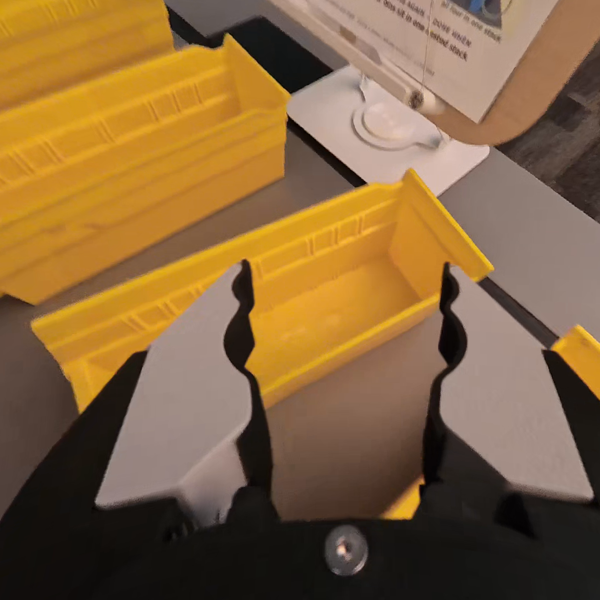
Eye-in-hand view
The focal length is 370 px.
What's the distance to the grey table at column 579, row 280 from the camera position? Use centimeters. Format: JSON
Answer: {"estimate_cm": 34.7}
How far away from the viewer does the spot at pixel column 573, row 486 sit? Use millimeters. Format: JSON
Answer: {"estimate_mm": 56}
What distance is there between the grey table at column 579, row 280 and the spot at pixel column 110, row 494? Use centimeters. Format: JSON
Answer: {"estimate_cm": 43.2}
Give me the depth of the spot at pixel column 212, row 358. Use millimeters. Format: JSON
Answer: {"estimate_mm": 91}
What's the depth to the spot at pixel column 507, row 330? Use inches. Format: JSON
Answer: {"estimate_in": 3.5}
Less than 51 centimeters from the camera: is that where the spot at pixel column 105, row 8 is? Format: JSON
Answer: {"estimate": true}
